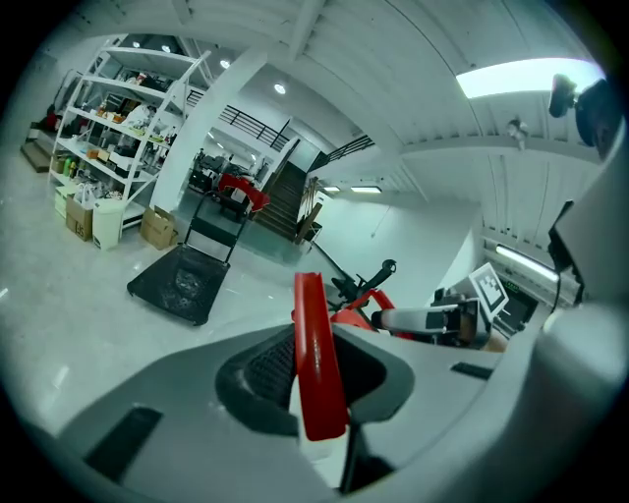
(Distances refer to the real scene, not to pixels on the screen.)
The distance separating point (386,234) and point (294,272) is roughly 7.5 feet.
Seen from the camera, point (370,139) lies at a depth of 10.5 feet.
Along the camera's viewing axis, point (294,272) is 7.2 feet out.
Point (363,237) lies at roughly 12.3 feet from the camera.
